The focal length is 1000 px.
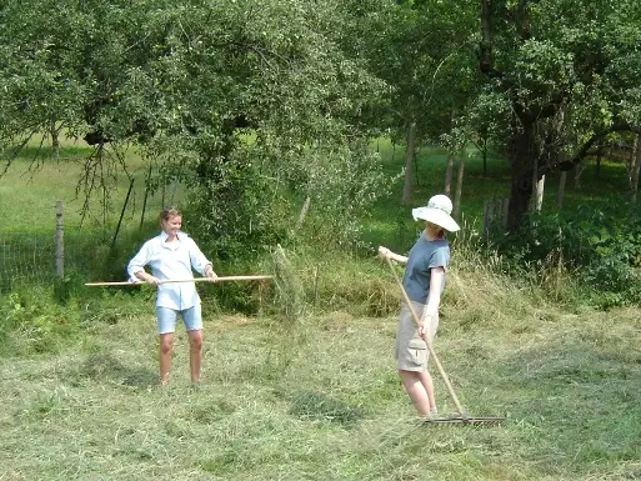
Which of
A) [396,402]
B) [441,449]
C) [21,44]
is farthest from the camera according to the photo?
[21,44]

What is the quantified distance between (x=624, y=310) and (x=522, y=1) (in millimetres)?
4621

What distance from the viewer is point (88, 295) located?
11.2m

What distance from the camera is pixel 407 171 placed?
2291 centimetres

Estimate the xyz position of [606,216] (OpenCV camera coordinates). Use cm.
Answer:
(362, -30, 1256)

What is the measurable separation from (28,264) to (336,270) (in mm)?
3627

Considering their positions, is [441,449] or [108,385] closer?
[441,449]

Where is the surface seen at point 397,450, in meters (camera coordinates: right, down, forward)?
(0.48, 1.29, 6.16)

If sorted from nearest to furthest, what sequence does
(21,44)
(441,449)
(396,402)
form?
(441,449), (396,402), (21,44)

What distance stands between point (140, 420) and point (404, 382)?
1.81 metres

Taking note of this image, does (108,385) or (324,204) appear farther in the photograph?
(324,204)

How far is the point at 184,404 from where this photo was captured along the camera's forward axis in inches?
282

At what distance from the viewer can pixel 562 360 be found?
8968 millimetres

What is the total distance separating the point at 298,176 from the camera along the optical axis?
11516 mm

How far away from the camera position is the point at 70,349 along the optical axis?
9486 millimetres

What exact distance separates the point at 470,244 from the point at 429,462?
24.6 feet

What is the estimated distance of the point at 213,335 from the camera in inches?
409

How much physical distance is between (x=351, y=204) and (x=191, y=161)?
7.41 feet

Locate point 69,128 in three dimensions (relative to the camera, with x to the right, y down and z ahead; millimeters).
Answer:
(-2733, -1225, 11001)

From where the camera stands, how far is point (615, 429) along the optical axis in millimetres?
6696

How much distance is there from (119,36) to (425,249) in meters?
5.66

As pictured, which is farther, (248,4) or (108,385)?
(248,4)

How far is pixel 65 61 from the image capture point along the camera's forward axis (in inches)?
433
